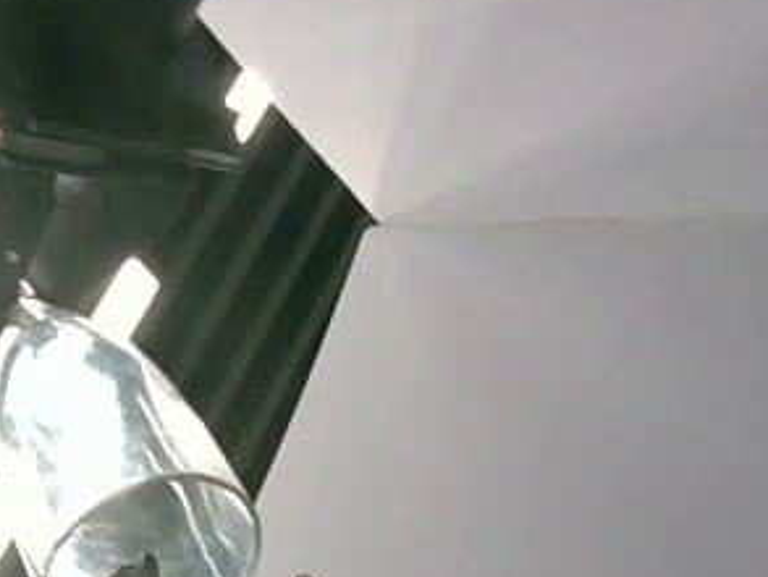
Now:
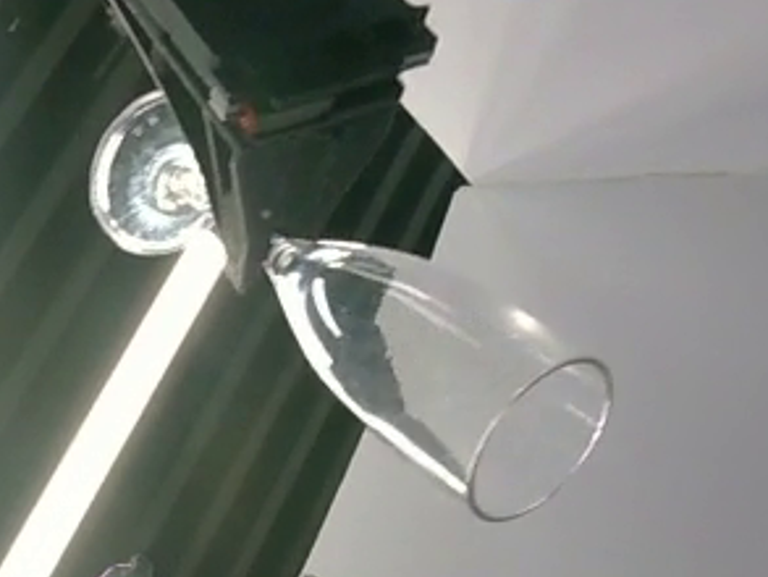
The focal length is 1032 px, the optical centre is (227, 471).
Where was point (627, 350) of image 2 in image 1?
[526, 387]
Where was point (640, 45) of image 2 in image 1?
[535, 94]
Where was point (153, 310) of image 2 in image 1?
hidden
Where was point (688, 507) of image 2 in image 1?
[579, 542]
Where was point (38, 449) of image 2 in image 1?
out of view
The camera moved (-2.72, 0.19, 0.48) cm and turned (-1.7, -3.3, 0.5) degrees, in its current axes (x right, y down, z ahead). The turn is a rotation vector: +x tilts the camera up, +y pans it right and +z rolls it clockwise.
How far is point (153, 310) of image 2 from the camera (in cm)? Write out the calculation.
Match in image 1: hidden, so can't triangulate
Estimated depth ~ 210.9 cm
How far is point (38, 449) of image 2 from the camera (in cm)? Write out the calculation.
Match in image 1: out of view, so can't triangulate
Estimated depth ~ 195.8 cm
